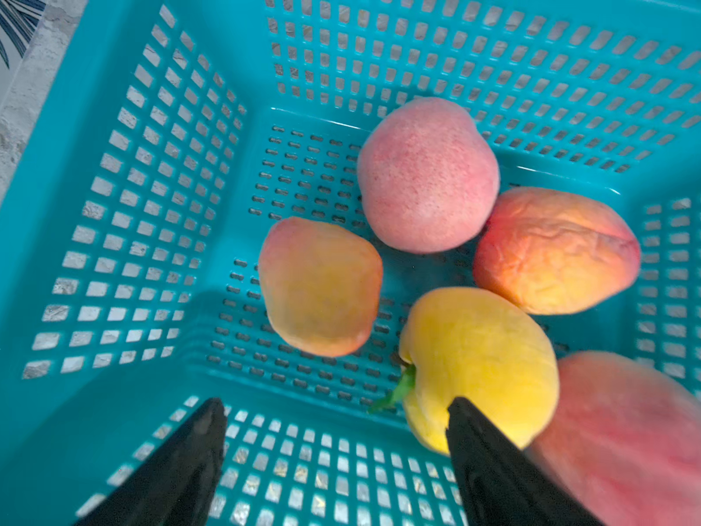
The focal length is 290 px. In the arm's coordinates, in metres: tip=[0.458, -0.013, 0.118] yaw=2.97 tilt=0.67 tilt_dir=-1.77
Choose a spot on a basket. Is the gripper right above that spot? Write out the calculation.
Basket: pixel (61, 158)
Where the gripper would land: (335, 362)
Offset right in the picture ≈ -0.106 m
Offset up in the picture ≈ 0.084 m
Picture right, in the arm's axes = (cos(yaw), sin(yaw)) = (cos(2.97), sin(2.97)) = (-0.985, 0.171)
Picture up, in the arm's axes = (-sin(yaw), cos(yaw)) = (-0.171, -0.985)
Move = offset right * picture right + offset up * picture up = -0.106 * (-0.985, 0.171) + 0.084 * (-0.171, -0.985) = (0.090, -0.101) m
New position = tip + move = (0.458, -0.013) + (0.090, -0.101) = (0.548, -0.114) m
Distance to move = sqrt(0.090^2 + (-0.101)^2) = 0.135 m
Lined up (within 0.02 m)? 0.135 >= 0.02, so no
